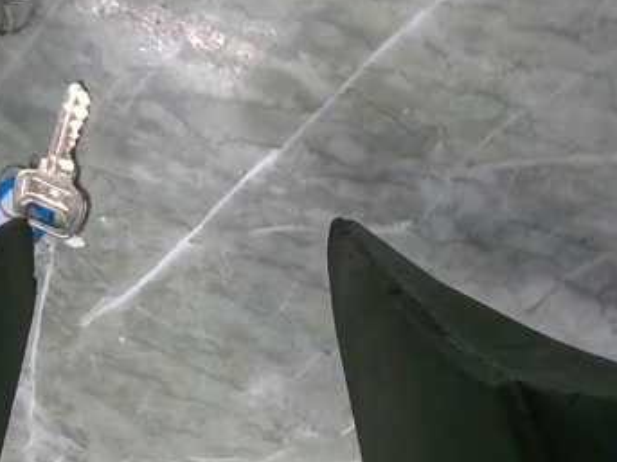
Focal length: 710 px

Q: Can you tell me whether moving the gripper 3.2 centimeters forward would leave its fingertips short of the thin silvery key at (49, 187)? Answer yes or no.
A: Yes
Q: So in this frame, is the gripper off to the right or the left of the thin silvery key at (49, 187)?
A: right
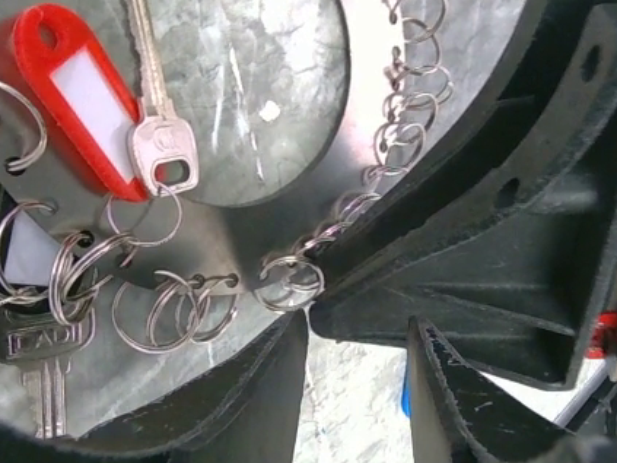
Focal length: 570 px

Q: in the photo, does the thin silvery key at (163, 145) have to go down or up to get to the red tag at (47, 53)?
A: up
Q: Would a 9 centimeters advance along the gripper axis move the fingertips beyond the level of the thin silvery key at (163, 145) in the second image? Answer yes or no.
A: Yes
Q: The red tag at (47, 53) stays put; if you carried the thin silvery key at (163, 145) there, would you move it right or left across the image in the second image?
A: left
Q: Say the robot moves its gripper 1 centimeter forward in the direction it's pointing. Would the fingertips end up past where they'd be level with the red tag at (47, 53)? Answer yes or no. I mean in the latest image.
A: No
